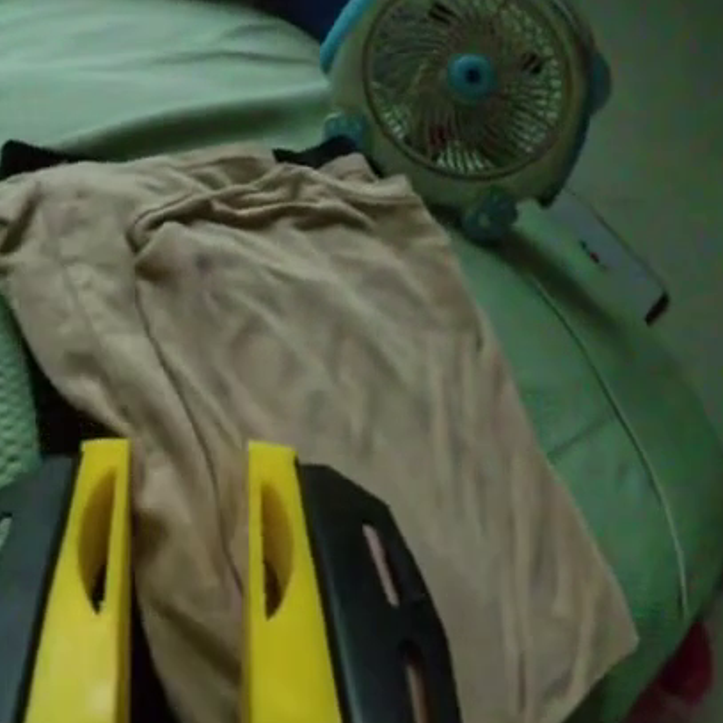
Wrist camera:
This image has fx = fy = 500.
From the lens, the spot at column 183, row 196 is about 10.6 inches away.
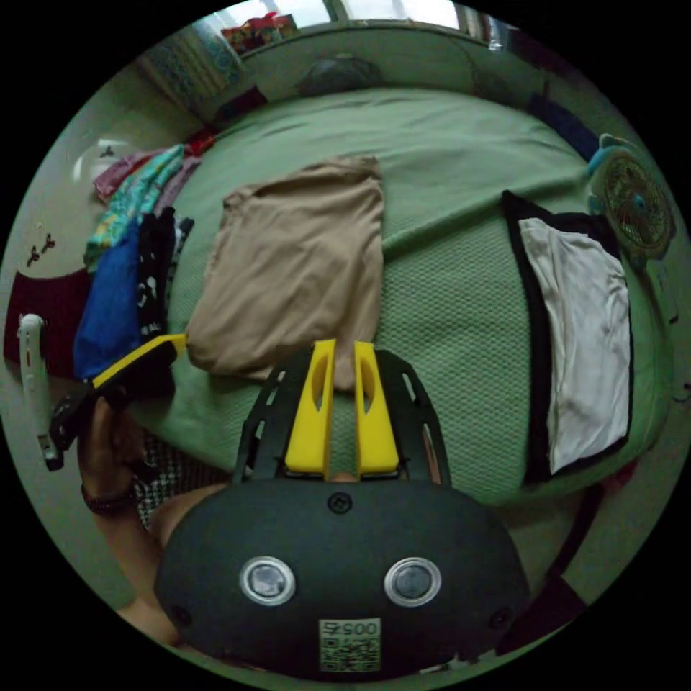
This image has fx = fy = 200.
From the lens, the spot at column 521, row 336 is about 7.3 inches away.
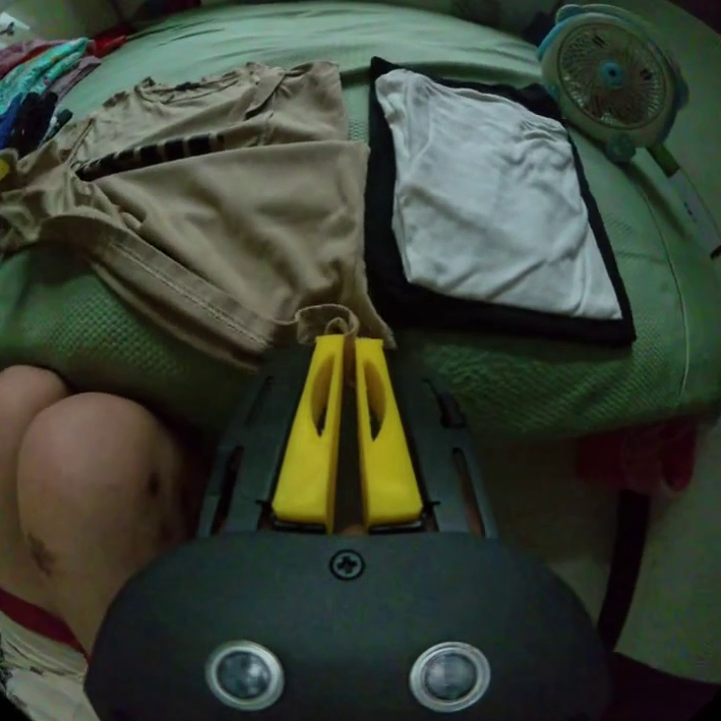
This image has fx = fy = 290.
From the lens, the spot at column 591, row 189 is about 10.6 inches away.
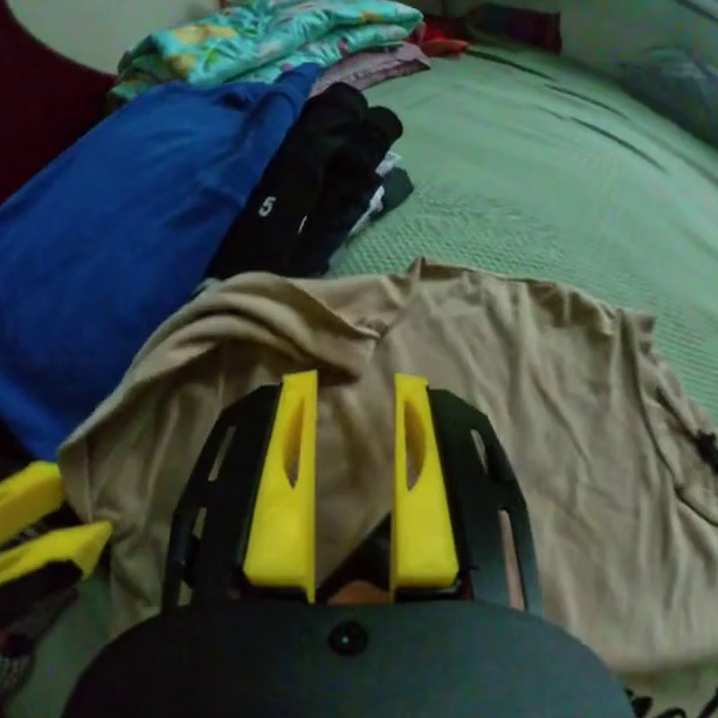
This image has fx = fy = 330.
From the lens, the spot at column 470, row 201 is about 11.6 inches away.
